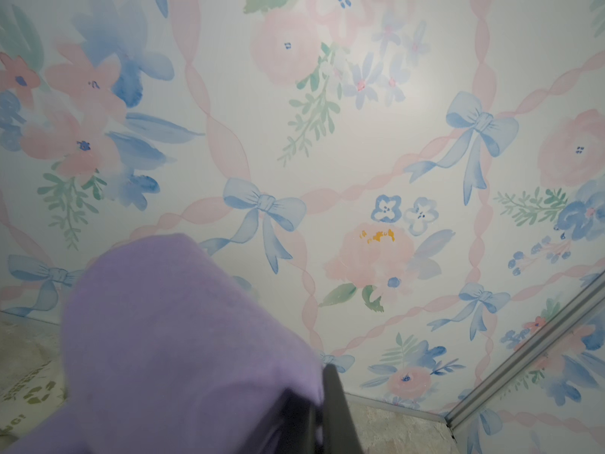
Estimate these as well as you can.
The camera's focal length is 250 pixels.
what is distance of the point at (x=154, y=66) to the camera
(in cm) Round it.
36 cm
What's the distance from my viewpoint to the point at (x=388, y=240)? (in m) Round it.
0.50 m
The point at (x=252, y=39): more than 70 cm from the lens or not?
Nope
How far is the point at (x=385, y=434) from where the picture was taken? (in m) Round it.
0.62 m
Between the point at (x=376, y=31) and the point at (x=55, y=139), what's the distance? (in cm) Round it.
48 cm
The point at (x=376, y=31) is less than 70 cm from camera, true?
Yep
